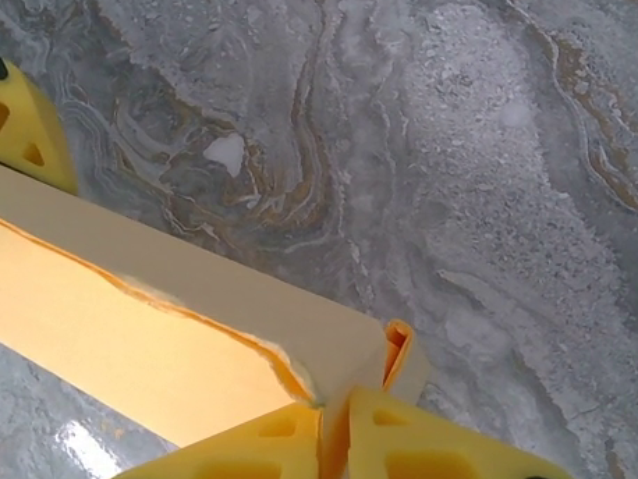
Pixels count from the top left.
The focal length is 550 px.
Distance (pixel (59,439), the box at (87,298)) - 0.142 meters
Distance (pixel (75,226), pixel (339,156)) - 0.133 meters
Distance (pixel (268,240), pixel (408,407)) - 0.155 meters
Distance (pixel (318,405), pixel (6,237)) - 0.091 meters
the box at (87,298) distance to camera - 0.121 meters
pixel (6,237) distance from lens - 0.130 meters
